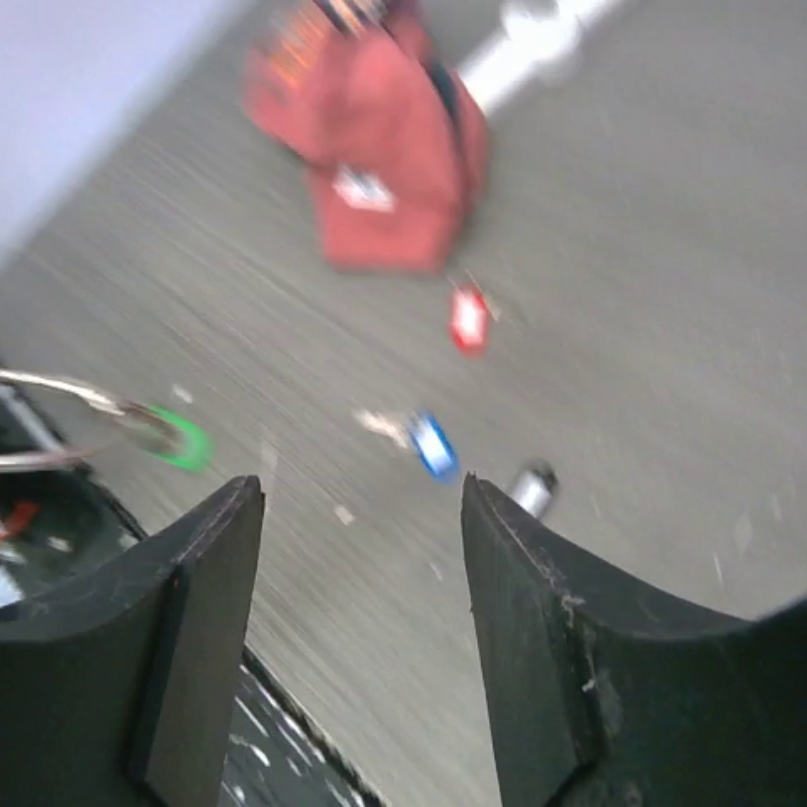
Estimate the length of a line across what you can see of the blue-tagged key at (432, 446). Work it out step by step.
Real size: about 5.3 cm
Opposite edges: (415, 418), (452, 480)
Apparent size = sqrt((452 - 415)^2 + (480 - 418)^2) = 72 px
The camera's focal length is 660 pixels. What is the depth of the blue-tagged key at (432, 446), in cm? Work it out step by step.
Depth = focal length * real size / apparent size = 660 * 5.3 / 72 = 48.6 cm
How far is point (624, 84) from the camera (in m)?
0.531
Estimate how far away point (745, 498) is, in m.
0.398
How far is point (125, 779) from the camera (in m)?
0.073
